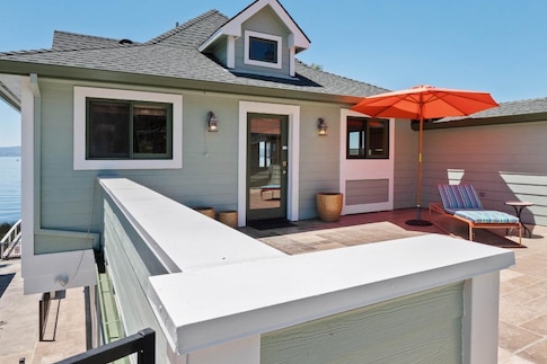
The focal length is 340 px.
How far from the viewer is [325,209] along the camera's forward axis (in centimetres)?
742

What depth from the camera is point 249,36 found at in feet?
26.7

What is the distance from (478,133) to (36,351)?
34.5 feet

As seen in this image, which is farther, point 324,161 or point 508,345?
point 324,161

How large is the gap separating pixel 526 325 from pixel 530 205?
478 centimetres

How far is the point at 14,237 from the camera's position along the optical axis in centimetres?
1796

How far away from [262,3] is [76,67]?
179 inches

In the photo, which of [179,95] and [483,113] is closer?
[179,95]

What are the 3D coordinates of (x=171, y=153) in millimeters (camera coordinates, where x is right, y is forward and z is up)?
(-1835, 6426, 534)

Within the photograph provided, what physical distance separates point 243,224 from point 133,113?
2.91 metres

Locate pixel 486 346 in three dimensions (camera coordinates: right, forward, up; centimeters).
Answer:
(82, 127, -63)

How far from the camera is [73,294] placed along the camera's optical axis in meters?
9.63

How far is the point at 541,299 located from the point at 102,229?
6.17m

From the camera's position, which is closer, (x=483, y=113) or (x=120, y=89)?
(x=120, y=89)

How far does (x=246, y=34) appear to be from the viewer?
809 cm

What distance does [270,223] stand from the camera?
7.19 meters

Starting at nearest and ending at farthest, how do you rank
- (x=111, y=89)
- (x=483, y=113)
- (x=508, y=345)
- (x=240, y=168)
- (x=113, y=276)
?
(x=508, y=345) → (x=113, y=276) → (x=111, y=89) → (x=240, y=168) → (x=483, y=113)

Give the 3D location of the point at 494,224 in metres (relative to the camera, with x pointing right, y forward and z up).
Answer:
(3.97, 5.82, -0.76)

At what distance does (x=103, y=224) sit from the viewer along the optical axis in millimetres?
5646

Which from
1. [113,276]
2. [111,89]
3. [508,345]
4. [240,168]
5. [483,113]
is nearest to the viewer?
[508,345]

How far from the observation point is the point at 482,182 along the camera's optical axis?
8186 mm

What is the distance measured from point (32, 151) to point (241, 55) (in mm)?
4617

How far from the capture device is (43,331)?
7.16 m
